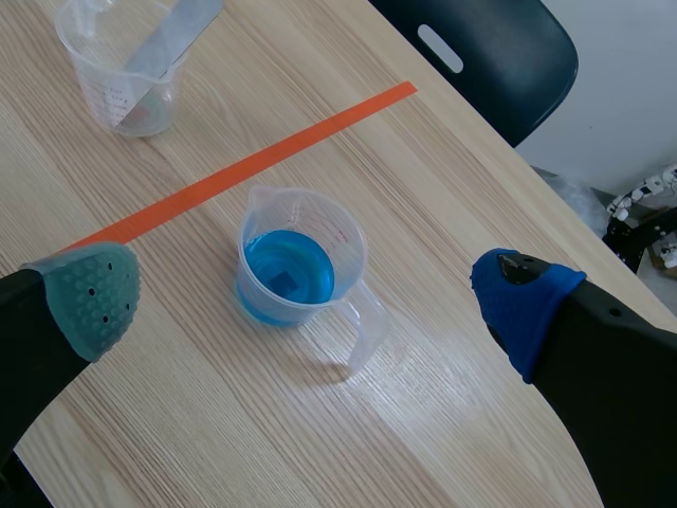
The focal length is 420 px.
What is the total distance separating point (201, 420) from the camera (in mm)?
301

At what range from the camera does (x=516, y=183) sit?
0.544 metres

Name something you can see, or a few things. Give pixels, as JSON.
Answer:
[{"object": "clear measuring cup", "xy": [114, 64]}]

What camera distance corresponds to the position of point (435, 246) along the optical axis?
1.476 feet

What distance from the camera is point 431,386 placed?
37.8cm

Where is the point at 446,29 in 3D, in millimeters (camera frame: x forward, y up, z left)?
(702, 381, -174)

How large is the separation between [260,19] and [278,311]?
0.394 metres

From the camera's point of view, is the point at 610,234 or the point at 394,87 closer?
the point at 394,87

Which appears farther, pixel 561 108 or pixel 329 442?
pixel 561 108

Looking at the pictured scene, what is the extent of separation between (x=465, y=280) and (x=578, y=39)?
1.101 m

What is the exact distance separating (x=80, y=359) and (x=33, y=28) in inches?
17.36

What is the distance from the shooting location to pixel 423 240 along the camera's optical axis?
447mm

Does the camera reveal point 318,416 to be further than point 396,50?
No

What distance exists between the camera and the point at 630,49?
1179 mm

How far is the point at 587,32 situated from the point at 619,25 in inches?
3.07

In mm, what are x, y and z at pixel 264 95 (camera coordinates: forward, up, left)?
(454, 172, 88)

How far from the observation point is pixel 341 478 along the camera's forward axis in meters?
0.318

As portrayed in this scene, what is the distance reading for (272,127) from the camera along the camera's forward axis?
43.9 cm
